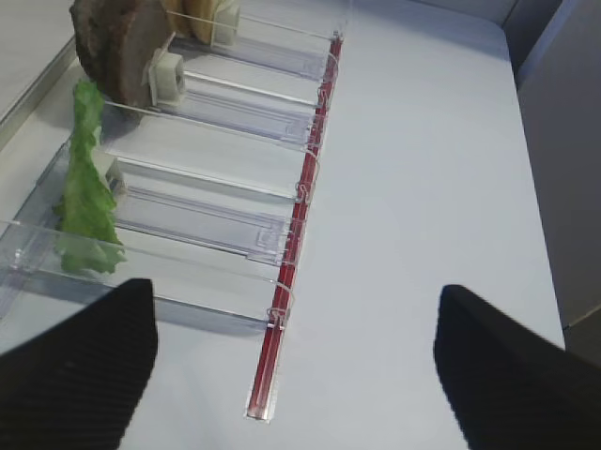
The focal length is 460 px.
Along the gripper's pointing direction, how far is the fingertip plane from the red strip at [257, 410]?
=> 101 mm
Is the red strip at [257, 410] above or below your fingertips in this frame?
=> below
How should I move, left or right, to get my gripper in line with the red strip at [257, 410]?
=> left
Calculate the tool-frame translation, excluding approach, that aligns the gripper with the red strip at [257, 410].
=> left by 25 mm, down by 137 mm
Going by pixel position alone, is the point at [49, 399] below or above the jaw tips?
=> below
